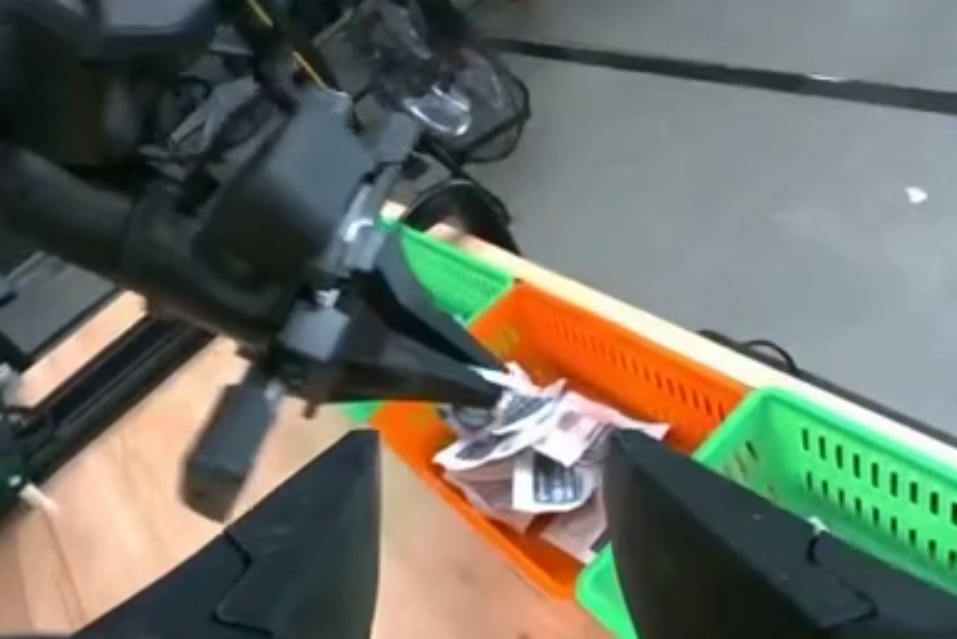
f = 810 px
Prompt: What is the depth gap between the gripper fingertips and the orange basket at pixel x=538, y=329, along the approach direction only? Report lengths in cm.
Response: About 30.5 cm

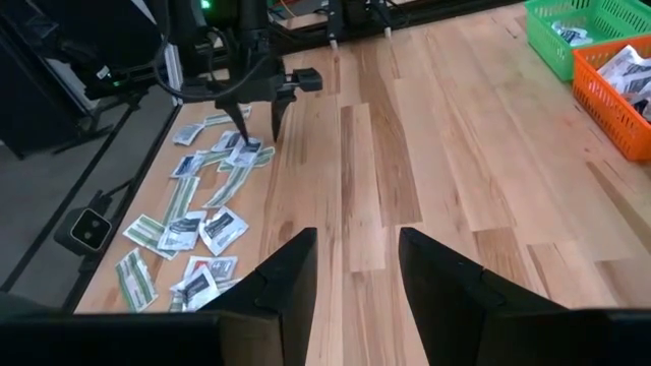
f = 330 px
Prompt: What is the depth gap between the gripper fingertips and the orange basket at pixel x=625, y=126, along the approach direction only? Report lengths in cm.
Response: About 23.0 cm

